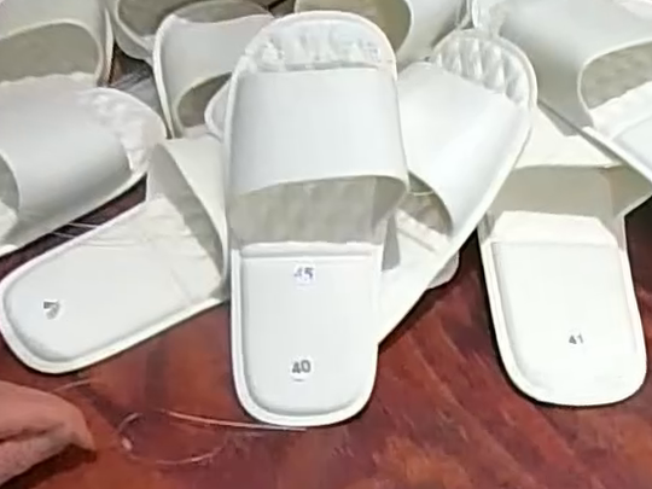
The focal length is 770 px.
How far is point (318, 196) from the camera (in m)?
0.409
